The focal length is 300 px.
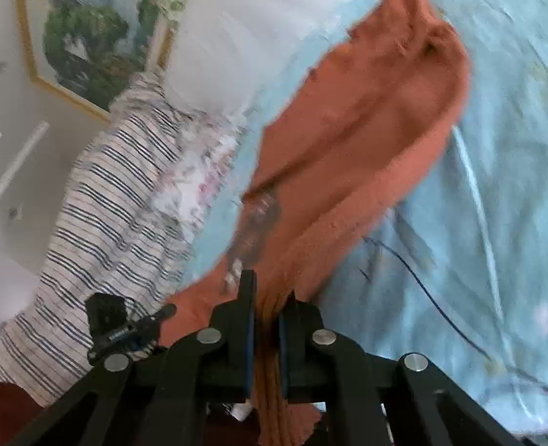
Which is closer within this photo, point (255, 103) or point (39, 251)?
point (255, 103)

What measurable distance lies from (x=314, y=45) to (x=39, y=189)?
2.878m

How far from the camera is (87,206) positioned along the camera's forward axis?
0.748 meters

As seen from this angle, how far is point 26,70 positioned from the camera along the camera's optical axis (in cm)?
133.1

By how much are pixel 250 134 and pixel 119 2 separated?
0.827 m

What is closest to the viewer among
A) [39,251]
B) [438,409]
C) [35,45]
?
[438,409]

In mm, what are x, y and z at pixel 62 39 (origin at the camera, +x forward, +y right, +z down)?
(1038, -1111, -943)

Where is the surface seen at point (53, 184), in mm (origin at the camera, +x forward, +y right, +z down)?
(2343, -2181, -340)

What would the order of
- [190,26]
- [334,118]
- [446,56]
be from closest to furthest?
[446,56], [334,118], [190,26]

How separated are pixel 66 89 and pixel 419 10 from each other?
2.003 m

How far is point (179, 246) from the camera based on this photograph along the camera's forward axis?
863 mm

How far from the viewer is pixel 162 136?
0.969 m

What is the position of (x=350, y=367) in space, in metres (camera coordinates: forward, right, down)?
(0.068, 0.020, 0.037)

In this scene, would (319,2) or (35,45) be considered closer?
(319,2)

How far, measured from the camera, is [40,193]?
7.363ft

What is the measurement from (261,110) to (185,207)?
1.188 feet

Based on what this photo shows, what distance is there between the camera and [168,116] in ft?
3.285

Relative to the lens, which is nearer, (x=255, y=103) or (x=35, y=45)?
(x=255, y=103)

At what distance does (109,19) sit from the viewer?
90.1 cm

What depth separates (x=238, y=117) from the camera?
92.1cm

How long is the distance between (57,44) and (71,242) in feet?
4.122

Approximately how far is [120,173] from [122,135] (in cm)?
14.4

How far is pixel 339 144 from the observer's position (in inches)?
11.76
